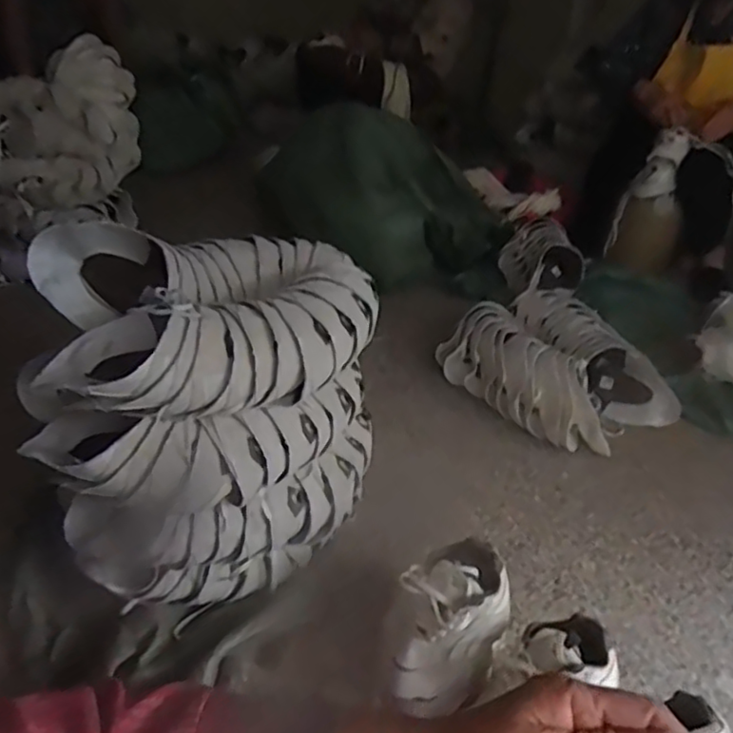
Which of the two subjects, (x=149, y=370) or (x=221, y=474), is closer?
(x=149, y=370)

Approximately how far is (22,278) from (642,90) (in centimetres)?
183.0

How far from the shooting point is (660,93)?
1.749 meters

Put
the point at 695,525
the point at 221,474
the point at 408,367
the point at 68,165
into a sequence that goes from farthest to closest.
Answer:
1. the point at 68,165
2. the point at 408,367
3. the point at 695,525
4. the point at 221,474

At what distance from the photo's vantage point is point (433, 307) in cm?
167.7

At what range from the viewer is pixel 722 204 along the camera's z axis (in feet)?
5.907

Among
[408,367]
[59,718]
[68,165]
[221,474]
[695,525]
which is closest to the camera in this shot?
[59,718]

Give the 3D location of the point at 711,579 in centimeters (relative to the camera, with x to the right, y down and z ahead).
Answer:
(59.7, 36.8, 109.5)

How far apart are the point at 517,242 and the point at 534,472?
0.878m

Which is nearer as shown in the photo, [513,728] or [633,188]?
[513,728]

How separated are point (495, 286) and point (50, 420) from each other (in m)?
1.307

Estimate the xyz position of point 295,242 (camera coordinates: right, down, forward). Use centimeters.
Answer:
(-11.2, -19.4, 99.0)

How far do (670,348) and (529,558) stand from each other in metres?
0.863

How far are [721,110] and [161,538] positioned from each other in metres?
1.748

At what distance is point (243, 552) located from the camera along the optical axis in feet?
3.061

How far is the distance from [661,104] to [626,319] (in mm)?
604

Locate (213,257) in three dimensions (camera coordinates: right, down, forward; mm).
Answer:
(-226, -161, 930)

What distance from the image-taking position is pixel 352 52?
2.475 metres

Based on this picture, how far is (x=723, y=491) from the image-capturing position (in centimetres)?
125.3

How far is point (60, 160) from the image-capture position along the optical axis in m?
1.703

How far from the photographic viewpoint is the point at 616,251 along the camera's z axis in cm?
187.6

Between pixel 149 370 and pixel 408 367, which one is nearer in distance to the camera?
pixel 149 370

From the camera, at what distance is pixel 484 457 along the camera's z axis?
1300 millimetres
